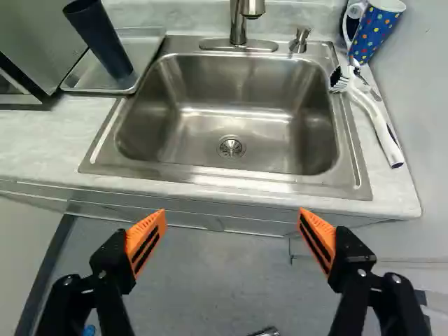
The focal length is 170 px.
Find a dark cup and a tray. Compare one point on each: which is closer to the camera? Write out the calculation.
Dark cup: at (86, 14), depth ≈ 35.0 cm
Tray: at (141, 41), depth ≈ 58.2 cm
Comparison: 35.0 < 58.2
Closer: dark cup
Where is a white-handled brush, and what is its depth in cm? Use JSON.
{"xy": [341, 83], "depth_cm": 41.5}
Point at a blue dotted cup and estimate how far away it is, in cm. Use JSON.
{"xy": [381, 14], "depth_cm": 37.2}
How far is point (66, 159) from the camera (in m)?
0.387
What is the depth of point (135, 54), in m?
0.552
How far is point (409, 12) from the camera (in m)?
0.362
